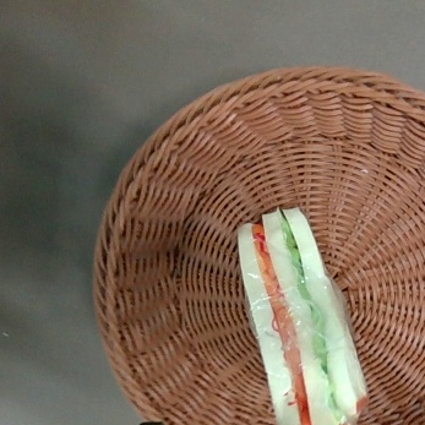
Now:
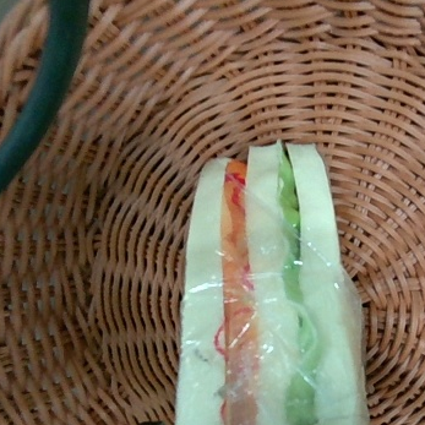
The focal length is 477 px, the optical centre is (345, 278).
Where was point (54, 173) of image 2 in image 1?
[151, 250]
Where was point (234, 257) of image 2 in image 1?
[270, 282]
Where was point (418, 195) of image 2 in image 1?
[362, 222]
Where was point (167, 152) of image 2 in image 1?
[211, 222]
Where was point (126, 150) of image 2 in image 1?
[186, 224]
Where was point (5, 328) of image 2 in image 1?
[143, 343]
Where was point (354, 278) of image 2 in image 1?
[335, 276]
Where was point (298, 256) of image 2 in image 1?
[303, 275]
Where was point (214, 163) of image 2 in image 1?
[244, 228]
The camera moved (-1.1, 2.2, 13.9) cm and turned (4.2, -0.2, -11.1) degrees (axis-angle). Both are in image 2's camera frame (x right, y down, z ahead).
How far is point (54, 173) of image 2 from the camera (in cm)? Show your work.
Same point in image 1: (151, 250)
Lens distortion: small
With the camera's turn undone = (151, 250) rotated by (-4.2, 0.2, 11.1) degrees = (159, 248)
Parallax in x = 159 − 54 = 105 px
Pixels from centre = 159 − 345 = -186 px
Depth = (focal length × move right − pixels from centre × move ahead) / parallax = (477 × (-1.1) − (-186) × 13.9) / 105 = (-524.7 − (-2585.4)) / 105 = 2060.7 / 105 = 19.6 cm
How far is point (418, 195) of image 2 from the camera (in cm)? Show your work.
Same point in image 1: (362, 222)
Lens distortion: small
With the camera's turn undone = (362, 222) rotated by (-4.2, 0.2, 11.1) degrees = (371, 261)
Parallax in y = 261 − 195 = 66 px
Pixels from centre = 261 − 278 = -17 px
Depth = (focal length × move down − pixels from centre × move ahead) / parallax = (477 × 2.2 − (-17) × 13.9) / 66 = (1049.4 − (-236.3)) / 66 = 1285.7 / 66 = 19.5 cm
